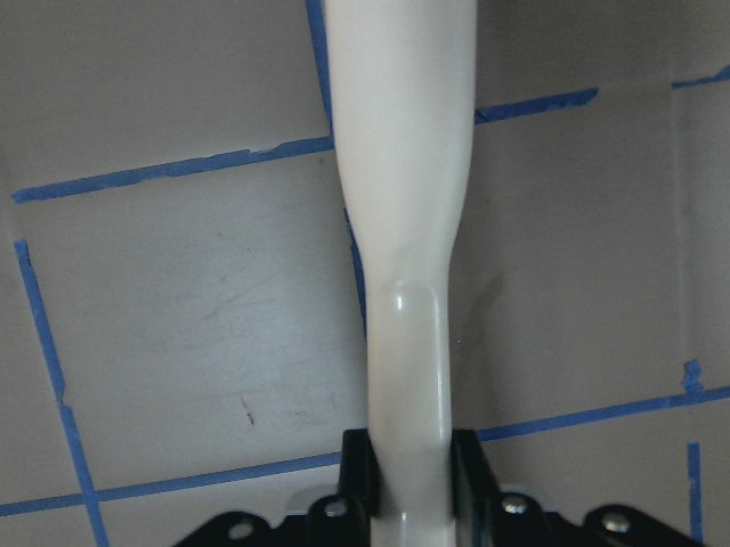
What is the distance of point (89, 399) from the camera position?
405 mm

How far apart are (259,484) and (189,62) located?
0.32 metres

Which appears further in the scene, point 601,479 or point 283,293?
point 601,479

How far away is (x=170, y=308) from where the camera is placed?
393 millimetres

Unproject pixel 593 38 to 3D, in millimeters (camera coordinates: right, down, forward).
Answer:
(156, -164, 365)

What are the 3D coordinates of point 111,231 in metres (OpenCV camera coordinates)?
(-0.185, -0.032, 0.382)

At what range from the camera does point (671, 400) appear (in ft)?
1.37

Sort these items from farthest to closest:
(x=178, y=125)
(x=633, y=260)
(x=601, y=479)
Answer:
(x=601, y=479) > (x=633, y=260) > (x=178, y=125)

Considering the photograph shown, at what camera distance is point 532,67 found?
14.48 inches

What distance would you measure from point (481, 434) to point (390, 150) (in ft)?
1.08

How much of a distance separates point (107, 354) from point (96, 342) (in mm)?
12

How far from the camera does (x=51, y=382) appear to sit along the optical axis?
0.40m

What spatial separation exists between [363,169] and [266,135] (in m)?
0.24

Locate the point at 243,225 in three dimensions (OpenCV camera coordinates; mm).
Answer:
(-90, -37, 383)

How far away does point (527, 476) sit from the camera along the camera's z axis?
42.7cm

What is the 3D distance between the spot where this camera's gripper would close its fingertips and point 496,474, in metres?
0.30

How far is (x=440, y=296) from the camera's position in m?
0.15

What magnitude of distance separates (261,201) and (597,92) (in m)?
0.25

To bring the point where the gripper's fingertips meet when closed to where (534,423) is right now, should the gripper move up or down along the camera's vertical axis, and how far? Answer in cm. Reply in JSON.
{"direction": "down", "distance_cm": 5.9}

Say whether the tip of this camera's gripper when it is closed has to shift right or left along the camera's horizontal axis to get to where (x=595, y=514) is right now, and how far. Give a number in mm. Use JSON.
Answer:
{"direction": "right", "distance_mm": 34}

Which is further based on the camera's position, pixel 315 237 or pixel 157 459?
pixel 157 459

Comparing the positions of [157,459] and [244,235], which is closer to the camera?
[244,235]

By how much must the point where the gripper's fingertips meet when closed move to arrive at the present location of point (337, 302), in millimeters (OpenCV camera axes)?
(-36, -37, 236)

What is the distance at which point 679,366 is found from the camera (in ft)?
1.35

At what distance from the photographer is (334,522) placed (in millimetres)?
109

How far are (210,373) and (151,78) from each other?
0.22 meters

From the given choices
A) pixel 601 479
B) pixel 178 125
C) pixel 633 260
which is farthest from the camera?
pixel 601 479
